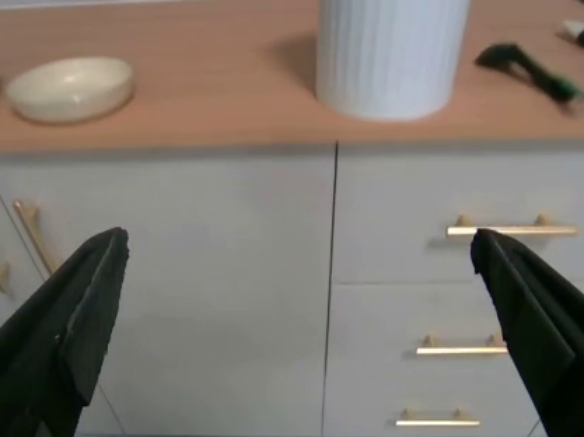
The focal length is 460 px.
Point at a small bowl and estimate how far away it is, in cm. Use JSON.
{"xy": [55, 83], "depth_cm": 50.1}
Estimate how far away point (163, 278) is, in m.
0.574
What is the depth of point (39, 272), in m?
0.579
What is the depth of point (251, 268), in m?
0.556
